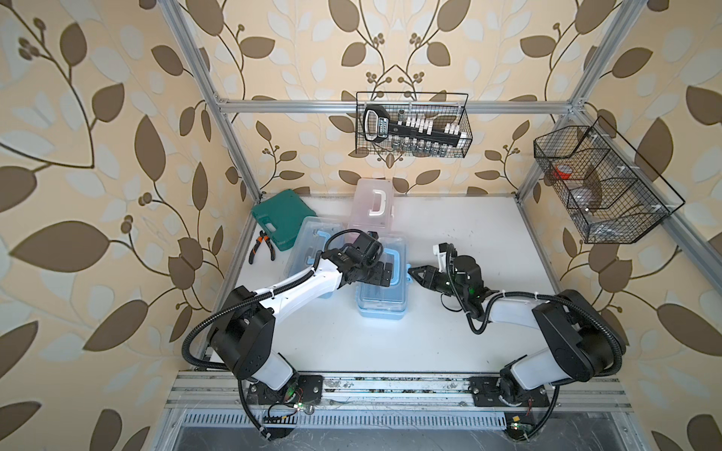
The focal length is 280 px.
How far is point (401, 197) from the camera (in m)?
1.23
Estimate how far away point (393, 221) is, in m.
1.05
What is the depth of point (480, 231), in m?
1.10
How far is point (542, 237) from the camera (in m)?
1.14
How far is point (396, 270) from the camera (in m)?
0.86
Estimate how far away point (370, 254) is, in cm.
68.2
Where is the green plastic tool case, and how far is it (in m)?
(282, 214), 1.092 m
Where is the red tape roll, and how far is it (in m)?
(562, 171), 0.822 m
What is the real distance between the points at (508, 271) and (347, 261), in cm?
66.4
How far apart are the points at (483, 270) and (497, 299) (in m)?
0.38
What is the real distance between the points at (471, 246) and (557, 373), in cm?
57.9
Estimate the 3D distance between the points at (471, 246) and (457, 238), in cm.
6.0
